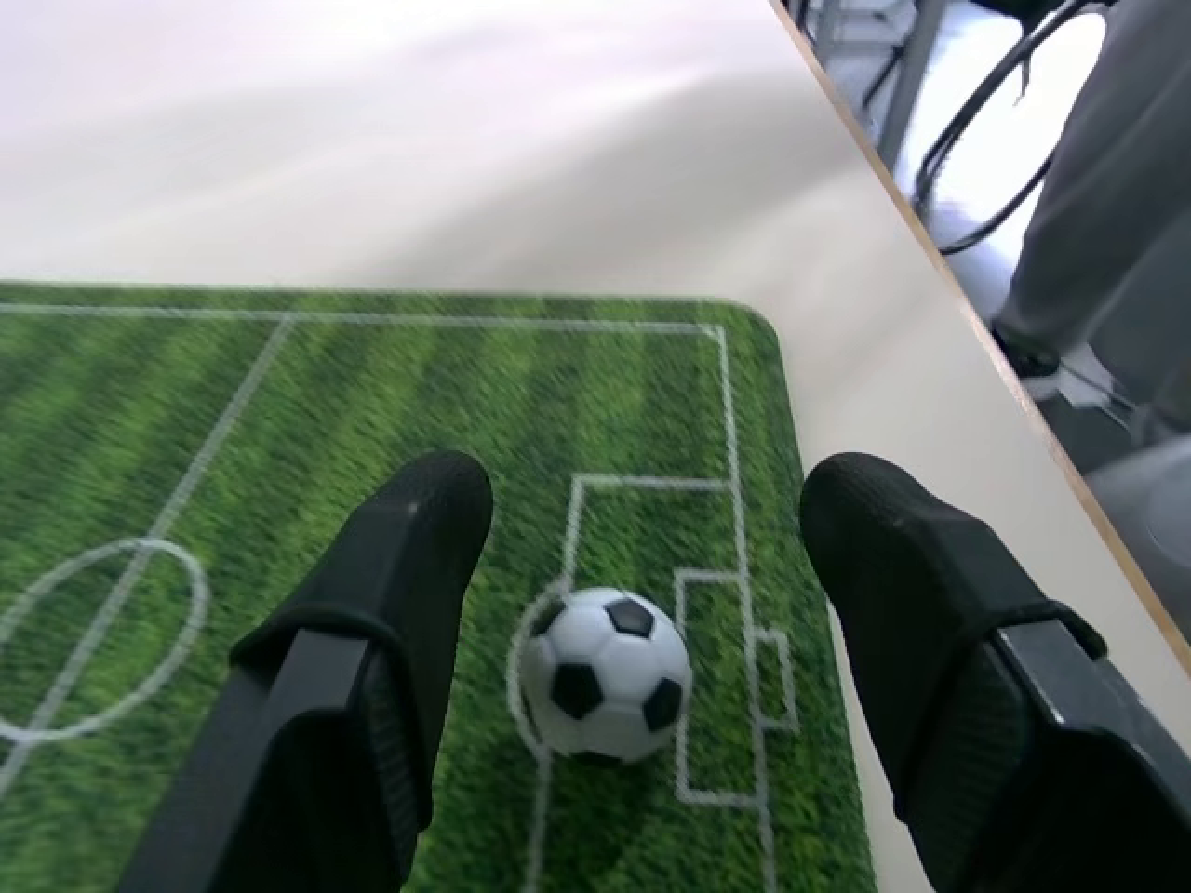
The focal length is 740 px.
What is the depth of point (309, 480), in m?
0.15
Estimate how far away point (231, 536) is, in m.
0.14
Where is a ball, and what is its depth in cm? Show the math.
Location: (602, 676)
Edge pixels: (520, 675), (691, 675)
Apparent size = 691 - 520 = 171 px
True size ≈ 2.4 cm
Depth = focal length * true size / apparent size = 740 * 2.4 / 171 = 10.4 cm
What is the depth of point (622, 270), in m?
0.20
